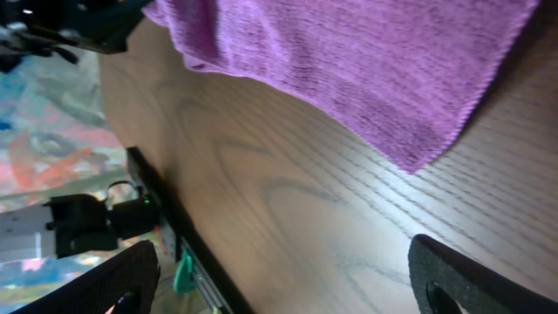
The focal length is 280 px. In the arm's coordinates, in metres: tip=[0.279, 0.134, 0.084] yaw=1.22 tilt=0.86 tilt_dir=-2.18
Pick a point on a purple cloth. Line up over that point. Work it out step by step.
Purple cloth: at (390, 61)
Going straight down, the gripper lands at: (409, 190)
Error right in the picture ≈ -0.010 m
Error up in the picture ≈ 0.069 m
Picture right, in the arm's axes = (cos(yaw), sin(yaw)) = (cos(1.22), sin(1.22)) = (0.344, 0.939)
Picture up, in the arm's axes = (-sin(yaw), cos(yaw)) = (-0.939, 0.344)
Move = error right * picture right + error up * picture up = -0.010 * (0.344, 0.939) + 0.069 * (-0.939, 0.344) = (-0.068, 0.014) m
Target = tip + move = (0.279, 0.134) + (-0.068, 0.014) = (0.211, 0.148) m
Distance to move = sqrt((-0.068)^2 + 0.014^2) = 0.069 m
Lined up before the move (within 0.02 m)? 0.069 >= 0.02, so no
